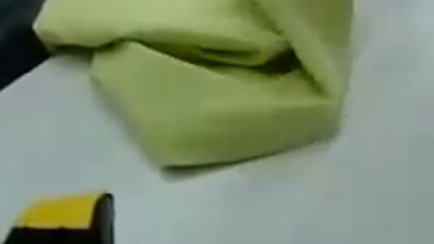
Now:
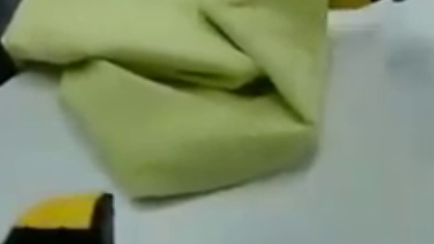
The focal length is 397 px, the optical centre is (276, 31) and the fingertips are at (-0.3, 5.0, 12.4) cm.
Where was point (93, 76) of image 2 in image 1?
[122, 56]
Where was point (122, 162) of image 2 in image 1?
[151, 136]
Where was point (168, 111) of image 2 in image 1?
[195, 88]
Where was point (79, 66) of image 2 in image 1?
[109, 48]
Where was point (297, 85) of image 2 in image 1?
[322, 61]
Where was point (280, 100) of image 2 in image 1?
[305, 75]
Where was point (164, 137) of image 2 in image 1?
[191, 112]
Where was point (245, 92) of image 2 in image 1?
[270, 69]
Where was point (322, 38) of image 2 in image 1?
[346, 18]
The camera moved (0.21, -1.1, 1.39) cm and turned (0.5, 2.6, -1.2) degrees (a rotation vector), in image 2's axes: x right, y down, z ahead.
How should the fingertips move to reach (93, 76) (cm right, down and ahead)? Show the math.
Same point in image 1: (122, 56)
Lens distortion: too large to triangulate
Depth by eye: about 22.0 cm
Right of the camera: about -11.1 cm
Down from the camera: about 2.7 cm
From the fingertips = (right, down, depth) - fingertips = (-11.1, 2.7, 22.0) - (-0.3, 5.0, 12.4) = (-10.8, -2.3, 9.6) cm
Would the fingertips close on that exact spot? no
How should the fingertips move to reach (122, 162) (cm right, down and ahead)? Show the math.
Same point in image 1: (151, 136)
Lens distortion: too large to triangulate
Depth by eye: about 18.9 cm
Right of the camera: about -8.1 cm
Down from the camera: about 6.9 cm
From the fingertips = (right, down, depth) - fingertips = (-8.1, 6.9, 18.9) - (-0.3, 5.0, 12.4) = (-7.8, 1.9, 6.5) cm
Would the fingertips close on that exact spot? no
